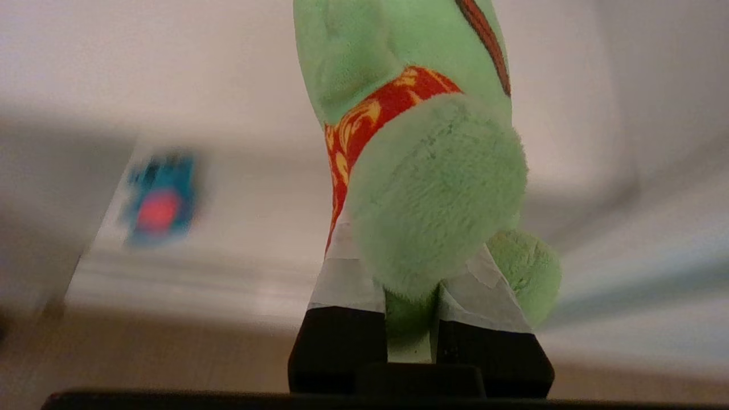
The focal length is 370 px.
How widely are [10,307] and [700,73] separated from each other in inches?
36.79

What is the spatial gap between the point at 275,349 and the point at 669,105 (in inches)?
29.12

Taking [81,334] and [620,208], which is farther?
[81,334]

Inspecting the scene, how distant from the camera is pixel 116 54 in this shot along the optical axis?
37.0cm

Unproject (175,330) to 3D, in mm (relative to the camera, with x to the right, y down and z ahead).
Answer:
(-395, 256, 749)

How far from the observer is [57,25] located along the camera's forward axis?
377 millimetres

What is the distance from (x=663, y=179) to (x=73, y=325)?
0.989m

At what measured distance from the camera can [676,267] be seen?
32.9cm

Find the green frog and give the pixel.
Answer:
(432, 187)

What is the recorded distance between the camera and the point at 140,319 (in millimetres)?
748

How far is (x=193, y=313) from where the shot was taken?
27.65 inches

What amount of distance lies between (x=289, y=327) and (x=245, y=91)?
49.1 centimetres

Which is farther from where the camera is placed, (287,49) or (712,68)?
(287,49)

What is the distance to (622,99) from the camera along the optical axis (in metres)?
0.407

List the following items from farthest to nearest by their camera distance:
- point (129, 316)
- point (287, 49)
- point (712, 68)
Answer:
point (129, 316) > point (287, 49) > point (712, 68)

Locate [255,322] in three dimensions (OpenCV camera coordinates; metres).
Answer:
(-0.216, 0.226, 0.709)

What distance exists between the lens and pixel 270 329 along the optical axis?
706mm

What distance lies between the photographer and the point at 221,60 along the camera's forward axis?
38.3cm
